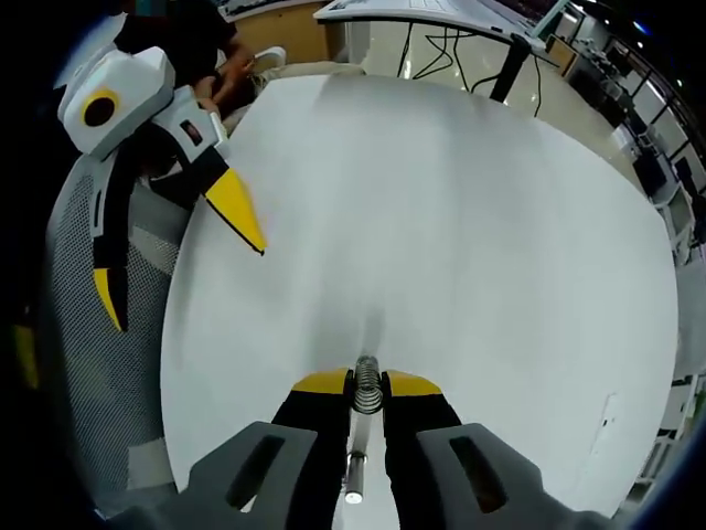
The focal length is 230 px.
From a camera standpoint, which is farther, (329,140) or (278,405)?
(329,140)

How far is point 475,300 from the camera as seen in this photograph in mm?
185

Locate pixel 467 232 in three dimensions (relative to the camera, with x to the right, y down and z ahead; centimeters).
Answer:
(9.8, -3.5, 20.2)

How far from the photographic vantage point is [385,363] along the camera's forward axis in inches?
6.82

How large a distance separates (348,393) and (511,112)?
43.4 cm

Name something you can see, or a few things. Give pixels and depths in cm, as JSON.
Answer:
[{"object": "spring", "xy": [366, 388], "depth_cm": 9.8}]

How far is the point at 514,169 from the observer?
0.224m

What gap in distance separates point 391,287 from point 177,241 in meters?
0.246

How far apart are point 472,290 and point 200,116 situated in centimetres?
26.3

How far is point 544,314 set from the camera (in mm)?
180

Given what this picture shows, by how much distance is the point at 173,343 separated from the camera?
176mm

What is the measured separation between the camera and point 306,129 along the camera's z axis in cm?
24.0

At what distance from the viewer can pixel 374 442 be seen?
156 mm

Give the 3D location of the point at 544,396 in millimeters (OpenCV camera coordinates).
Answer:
(186, 129, 157)

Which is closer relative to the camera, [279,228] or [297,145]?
[279,228]

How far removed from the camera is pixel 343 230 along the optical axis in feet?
0.667

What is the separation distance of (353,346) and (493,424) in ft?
0.501

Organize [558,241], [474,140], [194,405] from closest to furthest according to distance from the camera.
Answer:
[194,405] → [558,241] → [474,140]
